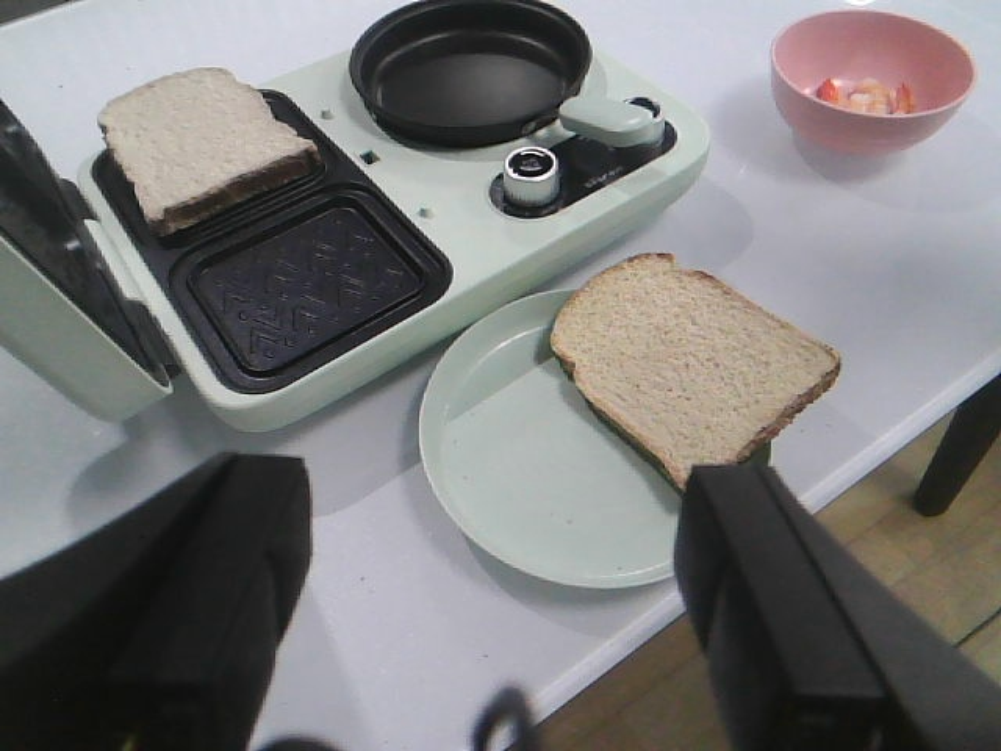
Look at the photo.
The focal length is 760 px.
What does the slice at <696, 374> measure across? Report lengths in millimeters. 136 mm.
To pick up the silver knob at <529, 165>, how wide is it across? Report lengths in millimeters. 32 mm.
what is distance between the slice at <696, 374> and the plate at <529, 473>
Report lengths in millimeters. 106 mm.
